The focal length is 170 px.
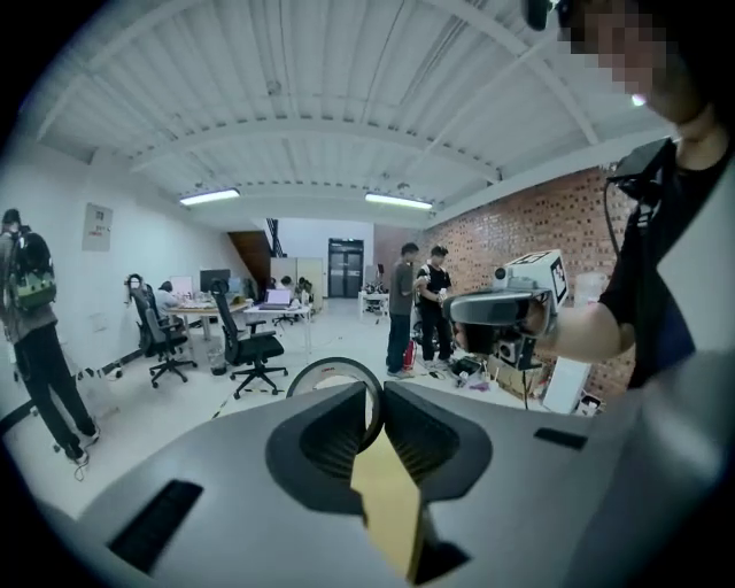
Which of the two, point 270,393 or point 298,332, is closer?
point 270,393

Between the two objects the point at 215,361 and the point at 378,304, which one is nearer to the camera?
the point at 215,361

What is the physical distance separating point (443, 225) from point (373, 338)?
9.392 ft

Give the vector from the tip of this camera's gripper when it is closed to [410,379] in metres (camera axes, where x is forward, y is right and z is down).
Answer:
(1.850, 0.460, 0.968)

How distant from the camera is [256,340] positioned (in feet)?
5.700

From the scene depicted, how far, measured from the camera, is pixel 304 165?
228.5cm

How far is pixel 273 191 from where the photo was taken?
274.1cm

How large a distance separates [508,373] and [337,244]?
5838 millimetres

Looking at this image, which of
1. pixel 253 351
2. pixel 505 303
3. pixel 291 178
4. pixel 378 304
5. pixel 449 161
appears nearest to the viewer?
pixel 505 303

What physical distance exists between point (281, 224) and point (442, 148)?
5577mm

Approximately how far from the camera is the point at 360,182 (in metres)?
2.873

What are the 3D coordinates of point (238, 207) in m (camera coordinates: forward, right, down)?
(2.953, -2.886, -1.915)

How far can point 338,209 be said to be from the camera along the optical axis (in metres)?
3.484

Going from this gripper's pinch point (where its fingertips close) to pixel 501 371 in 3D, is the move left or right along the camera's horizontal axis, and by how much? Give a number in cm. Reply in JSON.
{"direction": "right", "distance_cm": 147.5}

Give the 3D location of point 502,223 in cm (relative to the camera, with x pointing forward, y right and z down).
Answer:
(210.0, 192.9, -107.4)

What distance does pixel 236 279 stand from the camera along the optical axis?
229.7 cm

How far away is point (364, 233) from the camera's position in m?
6.030

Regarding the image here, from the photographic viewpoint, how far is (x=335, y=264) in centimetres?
601.1

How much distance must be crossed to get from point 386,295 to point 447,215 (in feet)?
8.056

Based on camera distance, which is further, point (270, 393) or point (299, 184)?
point (299, 184)

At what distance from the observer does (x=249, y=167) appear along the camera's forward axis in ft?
6.762

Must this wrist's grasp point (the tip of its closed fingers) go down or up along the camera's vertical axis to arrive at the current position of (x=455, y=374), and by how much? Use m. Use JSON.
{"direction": "down", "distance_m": 0.918}

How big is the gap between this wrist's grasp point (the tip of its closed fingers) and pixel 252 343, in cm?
208.4

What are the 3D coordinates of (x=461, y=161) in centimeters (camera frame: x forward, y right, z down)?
(183.5, 119.9, -181.6)

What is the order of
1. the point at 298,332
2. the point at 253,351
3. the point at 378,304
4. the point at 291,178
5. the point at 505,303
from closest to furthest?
the point at 505,303, the point at 253,351, the point at 291,178, the point at 298,332, the point at 378,304

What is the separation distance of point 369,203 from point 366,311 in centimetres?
339.2

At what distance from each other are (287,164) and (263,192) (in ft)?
2.960
